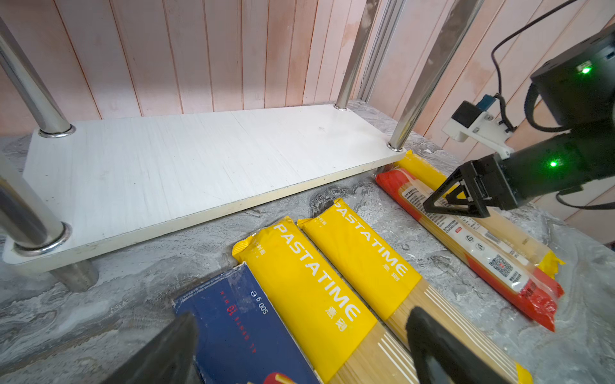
Prompt: Sideways direction to move the gripper away from the yellow PASTATIME bag at pixel column 330, row 322?
Response: left

Prompt: Which lateral direction should the end effector move to line up with the narrow blue box at pixel column 248, row 349?
Response: left

Prompt: If we drive the gripper forward 10 centimetres, do the fingertips go past the point where they'd be even with the yellow PASTATIME bag at pixel column 330, row 322?
Response: yes

